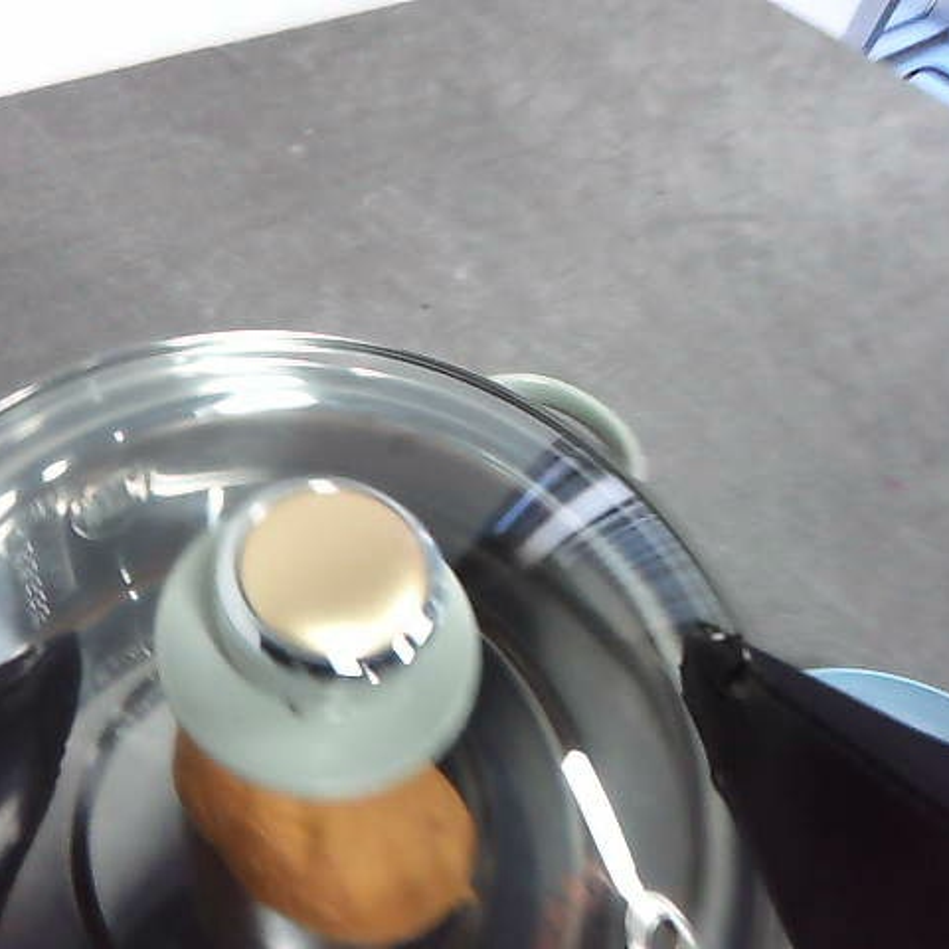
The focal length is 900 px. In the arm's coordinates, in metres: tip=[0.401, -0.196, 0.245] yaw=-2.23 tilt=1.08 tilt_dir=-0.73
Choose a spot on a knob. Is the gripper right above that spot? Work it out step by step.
Knob: pixel (319, 607)
Where the gripper would land: (324, 915)
Offset right in the image ~ -0.009 m
Offset up in the image ~ 0.030 m
Image right, in the arm's axes = (cos(yaw), sin(yaw)) = (cos(-2.23), sin(-2.23)) = (-0.612, -0.790)
Image up, in the arm's axes = (-sin(yaw), cos(yaw)) = (0.790, -0.612)
Move = offset right * image right + offset up * image up = -0.009 * (-0.612, -0.790) + 0.030 * (0.790, -0.612) = (0.029, -0.011) m
Goal = tip + move = (0.401, -0.196) + (0.029, -0.011) = (0.430, -0.207) m
Distance to move = sqrt(0.029**2 + (-0.011)**2) = 0.031 m
Lined up (within 0.02 m)? 0.031 >= 0.02, so no
